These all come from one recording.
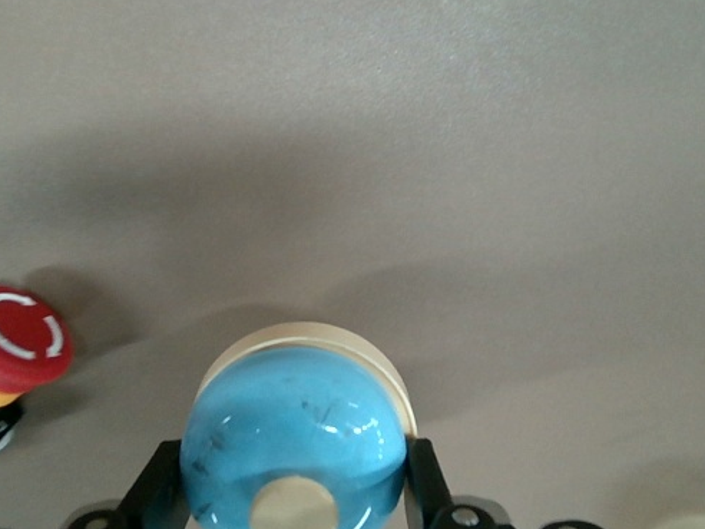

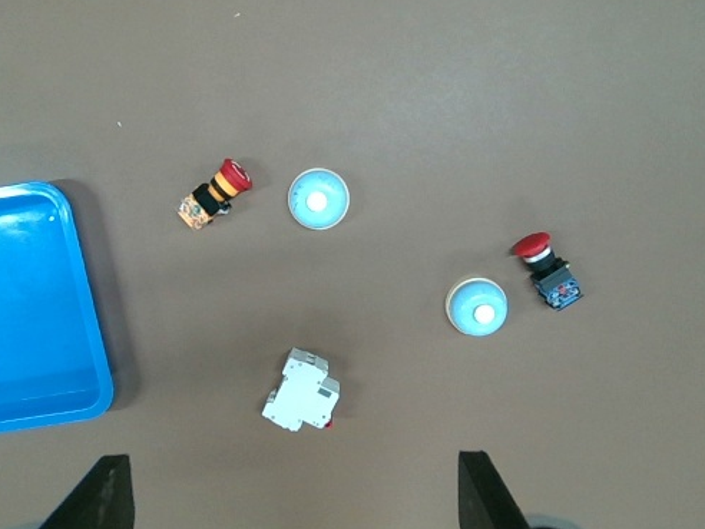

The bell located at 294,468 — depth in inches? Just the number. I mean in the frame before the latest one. 4.8
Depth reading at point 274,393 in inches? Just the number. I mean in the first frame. 5.0
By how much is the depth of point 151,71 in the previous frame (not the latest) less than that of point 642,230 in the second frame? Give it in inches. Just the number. 16.7
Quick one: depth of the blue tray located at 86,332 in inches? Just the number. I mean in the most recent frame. 22.7
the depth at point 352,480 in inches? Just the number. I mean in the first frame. 5.0
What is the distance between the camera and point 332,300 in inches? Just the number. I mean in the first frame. 7.8
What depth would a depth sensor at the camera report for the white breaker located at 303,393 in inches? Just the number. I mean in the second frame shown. 23.3
